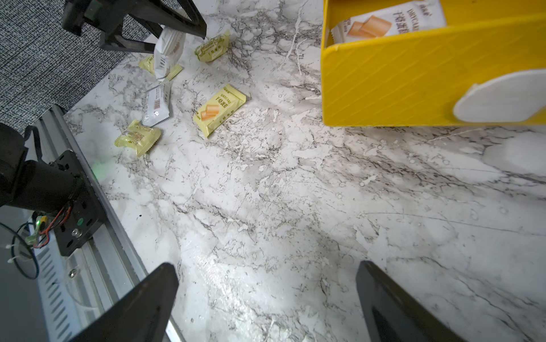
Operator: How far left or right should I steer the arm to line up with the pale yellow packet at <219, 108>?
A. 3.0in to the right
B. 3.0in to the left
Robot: B
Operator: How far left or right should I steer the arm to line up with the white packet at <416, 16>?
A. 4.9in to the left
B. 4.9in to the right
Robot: B
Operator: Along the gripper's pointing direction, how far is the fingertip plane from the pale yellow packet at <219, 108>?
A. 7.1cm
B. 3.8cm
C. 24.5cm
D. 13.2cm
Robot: C
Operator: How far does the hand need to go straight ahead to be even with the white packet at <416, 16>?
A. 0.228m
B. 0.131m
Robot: B
